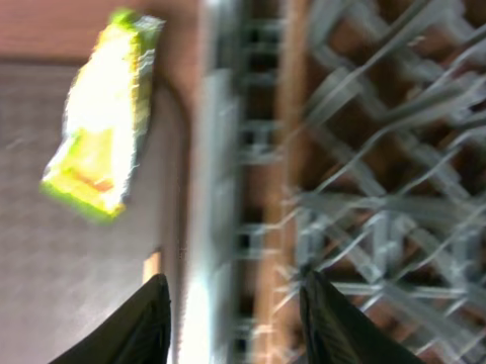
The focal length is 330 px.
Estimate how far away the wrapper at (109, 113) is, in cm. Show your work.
Actual span ≈ 5.5 cm
Opposite edges: (67, 101), (147, 125)
Span in pixels = √((147 − 67)² + (125 − 101)²) = 84 px
Distance from the camera = focal length × actual span ÷ span in pixels = 330 × 5.5 ÷ 84 = 21.6 cm
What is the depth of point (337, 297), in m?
0.079
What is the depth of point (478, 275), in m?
0.205
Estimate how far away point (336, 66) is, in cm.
21.5
